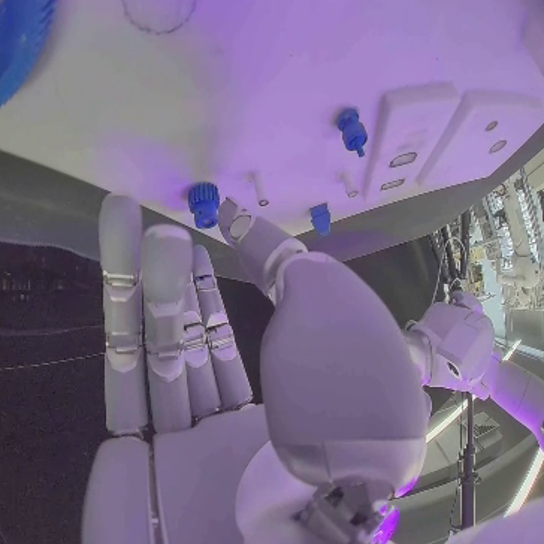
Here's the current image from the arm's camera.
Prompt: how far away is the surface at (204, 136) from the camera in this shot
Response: I'd say 0.092m.

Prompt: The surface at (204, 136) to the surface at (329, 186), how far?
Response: Around 0.118m.

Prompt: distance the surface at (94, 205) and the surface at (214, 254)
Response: About 0.173m apart.

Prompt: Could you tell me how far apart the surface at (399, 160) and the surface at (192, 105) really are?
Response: About 0.150m.

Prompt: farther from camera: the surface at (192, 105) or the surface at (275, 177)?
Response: the surface at (275, 177)

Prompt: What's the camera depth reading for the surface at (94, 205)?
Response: Somewhere near 0.102m.

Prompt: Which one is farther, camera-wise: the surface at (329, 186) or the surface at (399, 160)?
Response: The surface at (329, 186), it's more distant.

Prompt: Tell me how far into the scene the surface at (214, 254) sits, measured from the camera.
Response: 0.269m or so.

